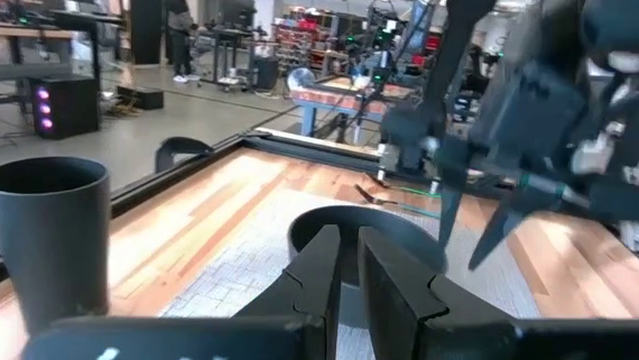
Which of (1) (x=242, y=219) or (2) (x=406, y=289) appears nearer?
(2) (x=406, y=289)

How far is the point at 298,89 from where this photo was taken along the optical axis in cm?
195.4

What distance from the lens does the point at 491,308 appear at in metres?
0.061

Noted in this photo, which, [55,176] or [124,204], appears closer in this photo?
[55,176]

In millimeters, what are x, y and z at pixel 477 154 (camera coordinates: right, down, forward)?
(119, -20, 274)

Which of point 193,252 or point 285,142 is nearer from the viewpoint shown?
point 193,252

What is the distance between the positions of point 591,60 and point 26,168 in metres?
0.410

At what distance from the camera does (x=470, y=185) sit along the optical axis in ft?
2.431

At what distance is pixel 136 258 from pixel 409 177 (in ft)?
1.794

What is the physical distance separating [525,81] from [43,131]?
12.860ft

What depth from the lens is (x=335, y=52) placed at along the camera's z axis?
5012 millimetres

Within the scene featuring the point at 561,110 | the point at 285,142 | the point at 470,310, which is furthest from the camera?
the point at 285,142

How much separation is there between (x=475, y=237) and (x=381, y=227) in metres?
0.240

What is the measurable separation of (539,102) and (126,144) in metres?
3.623

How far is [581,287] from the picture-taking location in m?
0.472

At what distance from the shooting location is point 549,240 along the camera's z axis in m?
0.589

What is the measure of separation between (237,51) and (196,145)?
4862 millimetres

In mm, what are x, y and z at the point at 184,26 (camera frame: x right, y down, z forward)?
(-1828, -2078, 4908)

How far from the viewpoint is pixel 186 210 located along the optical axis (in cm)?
53.4

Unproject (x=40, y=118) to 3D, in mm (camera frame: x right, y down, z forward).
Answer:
(-2407, -533, 3123)

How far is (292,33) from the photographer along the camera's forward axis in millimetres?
5029

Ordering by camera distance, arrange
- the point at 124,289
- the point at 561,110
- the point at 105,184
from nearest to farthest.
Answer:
1. the point at 561,110
2. the point at 105,184
3. the point at 124,289

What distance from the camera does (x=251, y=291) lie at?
38.7 cm
